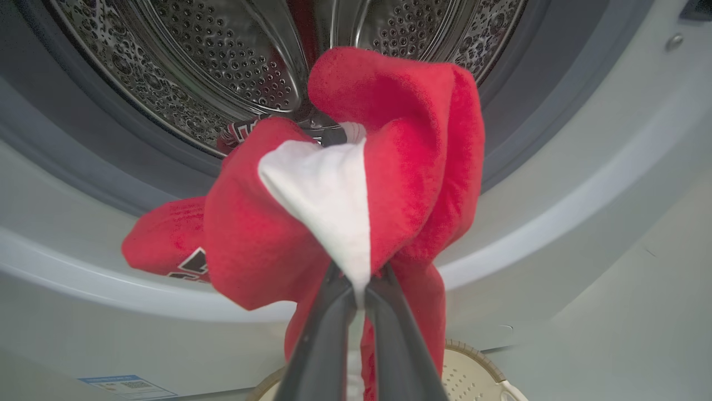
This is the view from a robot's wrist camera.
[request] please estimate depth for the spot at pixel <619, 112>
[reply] Approximately 165 millimeters
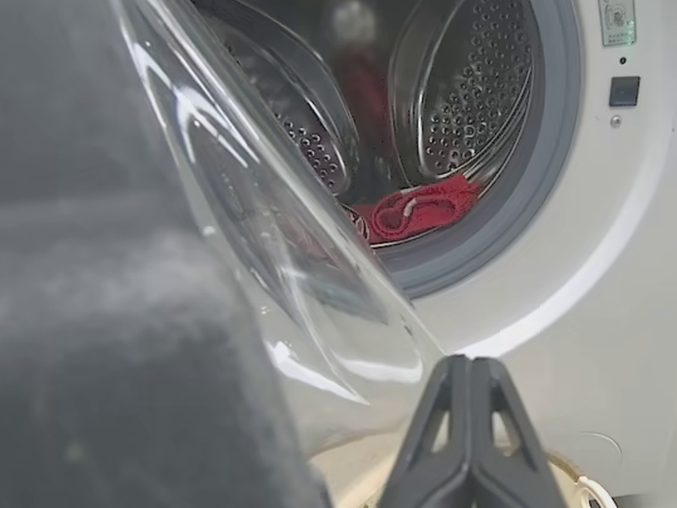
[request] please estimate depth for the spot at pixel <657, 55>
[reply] Approximately 390 millimeters
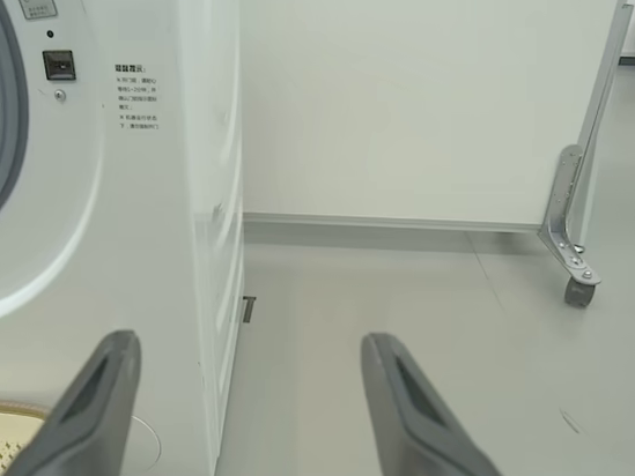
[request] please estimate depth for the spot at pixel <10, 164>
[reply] Approximately 419 millimeters
